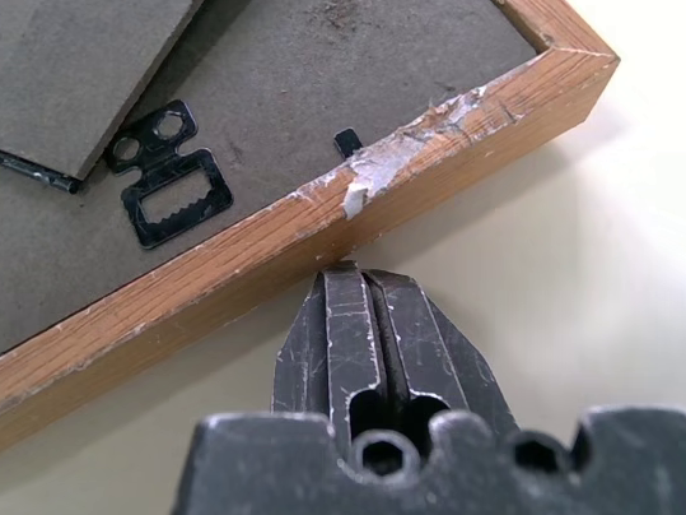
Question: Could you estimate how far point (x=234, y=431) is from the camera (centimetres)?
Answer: 6.1 cm

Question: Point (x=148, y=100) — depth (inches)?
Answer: 4.6 in

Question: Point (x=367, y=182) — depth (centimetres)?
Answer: 10.1 cm

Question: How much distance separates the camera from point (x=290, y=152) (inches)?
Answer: 4.3 in

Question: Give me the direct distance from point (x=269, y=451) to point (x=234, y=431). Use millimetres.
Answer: 5 mm

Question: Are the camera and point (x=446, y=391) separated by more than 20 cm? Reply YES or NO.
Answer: NO

